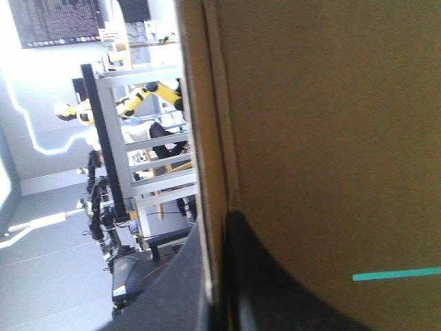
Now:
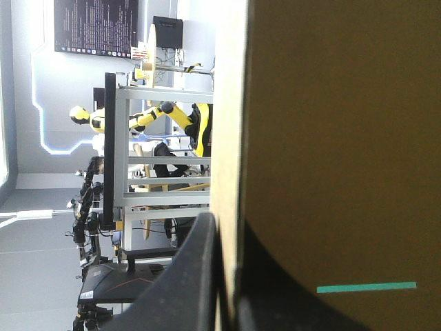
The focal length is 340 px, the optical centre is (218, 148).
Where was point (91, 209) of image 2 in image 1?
[102, 204]
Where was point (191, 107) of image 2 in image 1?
[175, 81]
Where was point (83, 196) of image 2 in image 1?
[91, 193]
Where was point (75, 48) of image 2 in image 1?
[41, 41]
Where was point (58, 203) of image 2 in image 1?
[67, 201]
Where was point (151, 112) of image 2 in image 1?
[137, 94]
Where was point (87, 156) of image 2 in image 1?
[84, 150]
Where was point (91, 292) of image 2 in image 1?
[122, 287]
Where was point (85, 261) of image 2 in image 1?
[108, 254]
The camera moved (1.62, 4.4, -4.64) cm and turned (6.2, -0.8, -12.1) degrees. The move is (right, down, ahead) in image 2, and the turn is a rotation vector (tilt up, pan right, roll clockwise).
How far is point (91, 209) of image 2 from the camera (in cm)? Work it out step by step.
Match in image 1: (102, 204)
Lens distortion: small
With the camera's turn undone = (102, 204) rotated by (-6.2, 0.8, 12.1) degrees = (92, 216)
Shift in y = 216 - 209 = 7 px, too small to triangulate
Depth by eye ≈ 238.3 cm
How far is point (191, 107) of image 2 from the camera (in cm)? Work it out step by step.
Match in image 1: (175, 81)
Lens distortion: small
With the camera's turn undone = (175, 81) rotated by (-6.2, 0.8, 12.1) degrees = (191, 112)
Shift in y = 112 - 107 = 5 px, too small to triangulate
Depth by eye ≈ 370.7 cm
